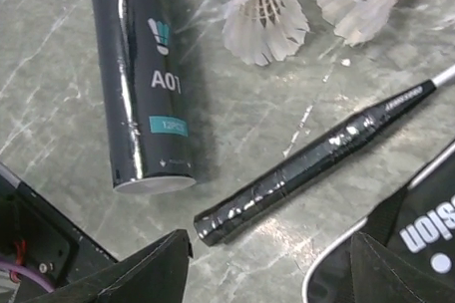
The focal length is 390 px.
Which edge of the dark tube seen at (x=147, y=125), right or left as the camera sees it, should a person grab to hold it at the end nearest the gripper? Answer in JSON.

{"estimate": "right"}

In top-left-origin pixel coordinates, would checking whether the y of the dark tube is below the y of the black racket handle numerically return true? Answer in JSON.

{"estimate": "yes"}

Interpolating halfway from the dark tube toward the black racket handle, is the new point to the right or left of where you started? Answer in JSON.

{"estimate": "right"}

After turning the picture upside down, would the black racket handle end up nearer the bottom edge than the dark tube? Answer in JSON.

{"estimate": "no"}

